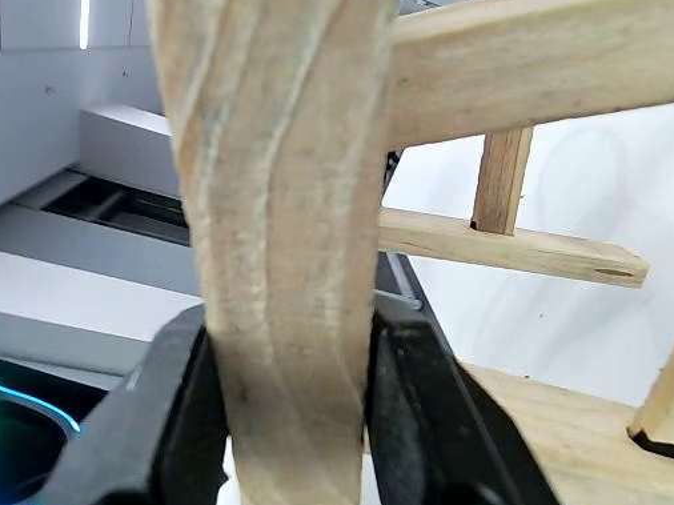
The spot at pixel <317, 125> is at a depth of 6.1 cm.
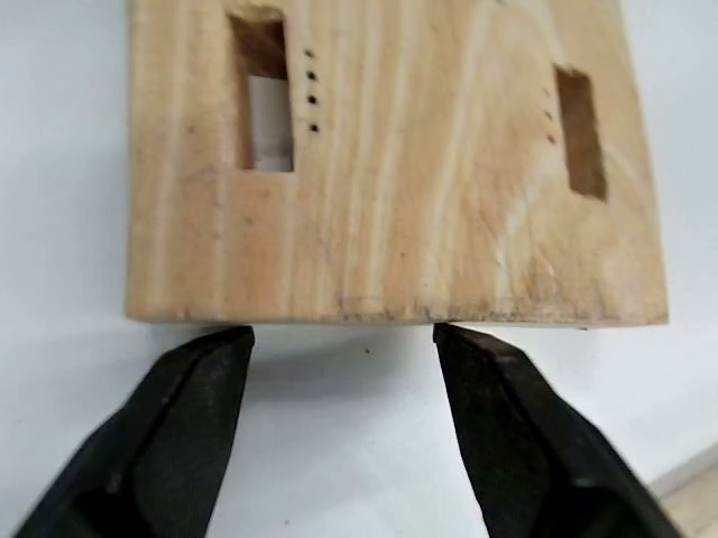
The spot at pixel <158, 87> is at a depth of 7.7 cm.
